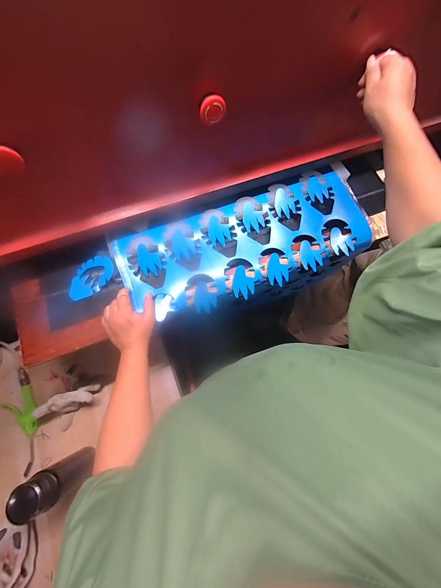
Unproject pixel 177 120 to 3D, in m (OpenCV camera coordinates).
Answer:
(-0.114, -0.457, 0.618)

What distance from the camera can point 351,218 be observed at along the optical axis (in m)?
0.575

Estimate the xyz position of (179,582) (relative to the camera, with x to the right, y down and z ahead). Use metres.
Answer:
(-0.026, 0.187, 0.152)

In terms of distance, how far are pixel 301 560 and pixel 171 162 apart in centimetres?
78.3

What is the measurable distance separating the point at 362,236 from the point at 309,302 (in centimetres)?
76.1

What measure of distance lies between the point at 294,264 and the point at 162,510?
0.461 m

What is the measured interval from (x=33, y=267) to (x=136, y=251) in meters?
0.302

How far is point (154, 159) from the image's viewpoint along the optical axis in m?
0.660

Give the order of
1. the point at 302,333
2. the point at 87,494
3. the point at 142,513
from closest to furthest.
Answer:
the point at 142,513
the point at 87,494
the point at 302,333

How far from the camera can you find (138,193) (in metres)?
0.689

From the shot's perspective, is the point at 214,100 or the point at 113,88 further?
the point at 113,88

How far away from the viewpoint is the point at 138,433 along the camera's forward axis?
360 mm

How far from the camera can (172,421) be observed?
10.62 inches

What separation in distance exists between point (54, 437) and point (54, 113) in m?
0.822

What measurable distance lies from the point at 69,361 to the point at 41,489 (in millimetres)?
343

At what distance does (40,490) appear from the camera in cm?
44.8

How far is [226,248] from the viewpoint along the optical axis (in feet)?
1.739

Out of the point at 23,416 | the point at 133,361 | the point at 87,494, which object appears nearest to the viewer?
the point at 87,494

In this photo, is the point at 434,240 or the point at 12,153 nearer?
the point at 434,240

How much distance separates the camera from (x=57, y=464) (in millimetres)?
643

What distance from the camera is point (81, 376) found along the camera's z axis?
70.1 cm

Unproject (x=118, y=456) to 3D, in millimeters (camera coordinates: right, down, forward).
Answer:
(-144, 228, 330)

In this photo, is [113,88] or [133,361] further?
[113,88]
